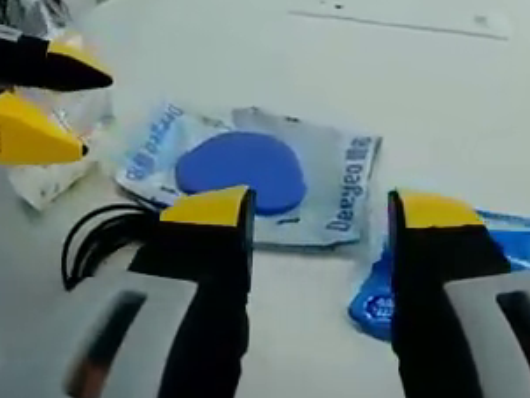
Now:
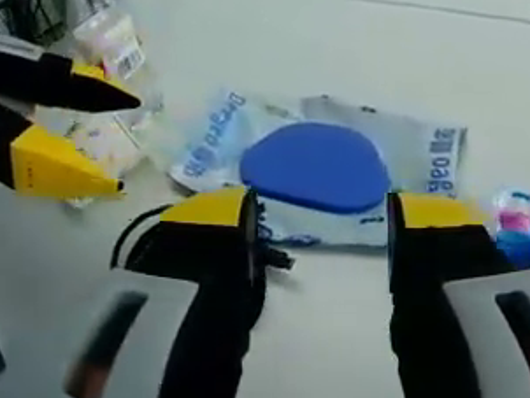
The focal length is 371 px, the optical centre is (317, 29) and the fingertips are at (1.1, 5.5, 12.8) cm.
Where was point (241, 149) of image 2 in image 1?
[177, 156]
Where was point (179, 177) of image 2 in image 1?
[123, 181]
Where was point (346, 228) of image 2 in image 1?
[264, 228]
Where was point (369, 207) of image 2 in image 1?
[287, 209]
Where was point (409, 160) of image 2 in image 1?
[326, 166]
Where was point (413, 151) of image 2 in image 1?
[330, 158]
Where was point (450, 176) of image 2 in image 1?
[361, 181]
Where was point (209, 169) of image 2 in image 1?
[148, 173]
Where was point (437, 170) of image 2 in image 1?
[350, 176]
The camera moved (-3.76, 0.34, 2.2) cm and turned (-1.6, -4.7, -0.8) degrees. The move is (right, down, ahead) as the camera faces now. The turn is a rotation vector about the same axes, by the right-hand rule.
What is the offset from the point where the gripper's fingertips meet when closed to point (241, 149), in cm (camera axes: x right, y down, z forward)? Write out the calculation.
In image 1: (177, 156)
Lens distortion: too large to triangulate
Estimated depth ≈ 28.3 cm
Right of the camera ≈ -6.2 cm
Down from the camera ≈ 9.7 cm
Offset = (right, down, depth) − fingertips = (-6.2, 9.7, 28.3) − (1.1, 5.5, 12.8) = (-7.3, 4.2, 15.5) cm
Is that point where the fingertips would close? no
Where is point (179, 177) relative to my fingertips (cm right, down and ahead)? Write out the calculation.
In image 1: (123, 181)
Lens distortion: too large to triangulate
Estimated depth ≈ 25.6 cm
Right of the camera ≈ -10.7 cm
Down from the camera ≈ 11.5 cm
Offset = (right, down, depth) − fingertips = (-10.7, 11.5, 25.6) − (1.1, 5.5, 12.8) = (-11.8, 6.0, 12.8) cm
Is that point where the fingertips would close? no
